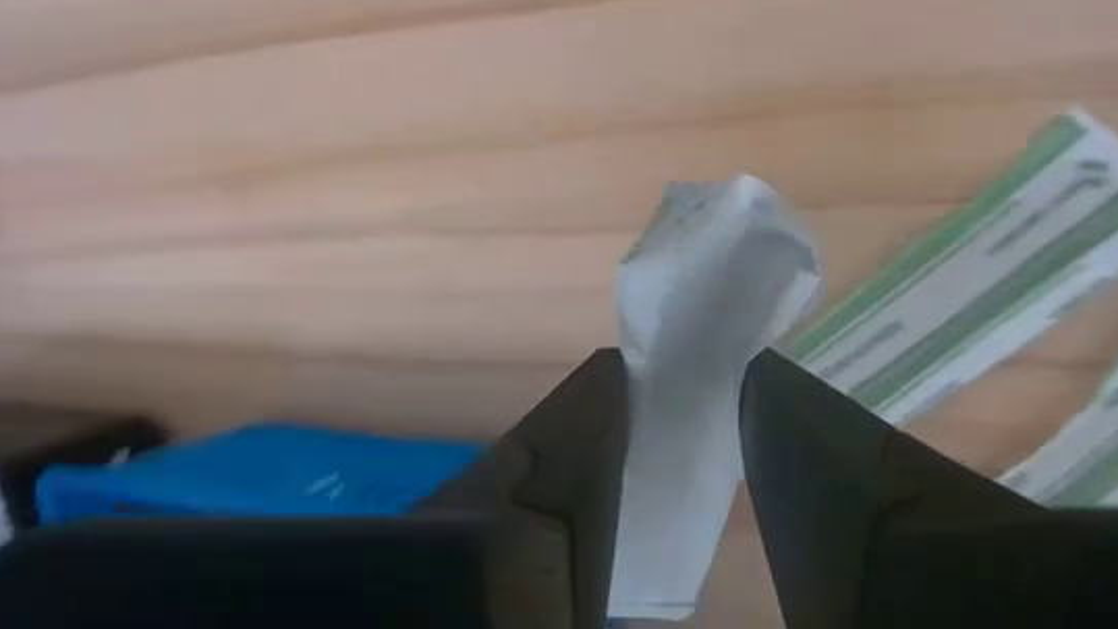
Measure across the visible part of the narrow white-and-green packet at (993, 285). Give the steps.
Physical size ≈ 3.2 cm
Endpoints: (941, 223), (1036, 335)
Size in the image = √((1036 - 941)² + (335 - 223)²) = 147 px
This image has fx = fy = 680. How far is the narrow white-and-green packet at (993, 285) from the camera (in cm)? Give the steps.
Distance = focal length · physical size / size in the image = 680 · 3.2 / 147 = 14.8 cm
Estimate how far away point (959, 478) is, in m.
0.065
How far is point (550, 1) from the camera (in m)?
0.169
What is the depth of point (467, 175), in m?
0.186
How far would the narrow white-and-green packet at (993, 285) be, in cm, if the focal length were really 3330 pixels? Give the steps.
Distance = focal length · physical size / size in the image = 3330 · 3.2 / 147 = 72.5 cm
